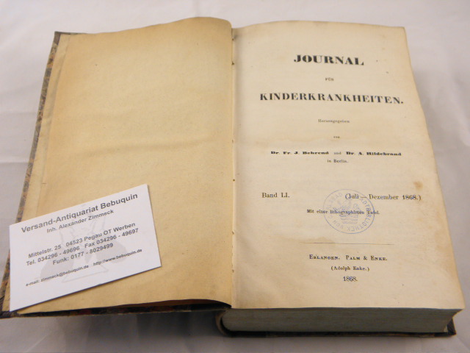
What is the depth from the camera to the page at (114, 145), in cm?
36.8
